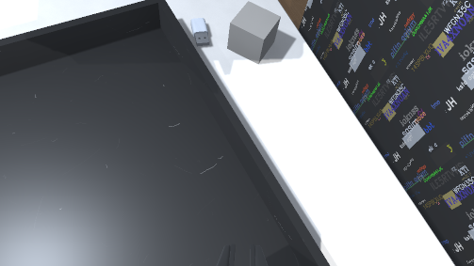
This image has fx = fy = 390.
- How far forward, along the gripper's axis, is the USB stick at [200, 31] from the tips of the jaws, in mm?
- 258 millimetres
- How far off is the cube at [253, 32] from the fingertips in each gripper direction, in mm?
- right: 7 millimetres, up: 78 millimetres, forward: 231 millimetres
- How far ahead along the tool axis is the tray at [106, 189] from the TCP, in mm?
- 152 millimetres
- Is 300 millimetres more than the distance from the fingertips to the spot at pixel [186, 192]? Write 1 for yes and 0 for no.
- 1
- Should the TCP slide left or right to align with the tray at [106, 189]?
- left
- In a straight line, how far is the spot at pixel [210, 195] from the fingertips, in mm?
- 165 millimetres
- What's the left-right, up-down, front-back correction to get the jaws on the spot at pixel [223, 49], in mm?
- left: 20 millimetres, up: 63 millimetres, forward: 260 millimetres
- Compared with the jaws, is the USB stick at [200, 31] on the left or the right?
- left
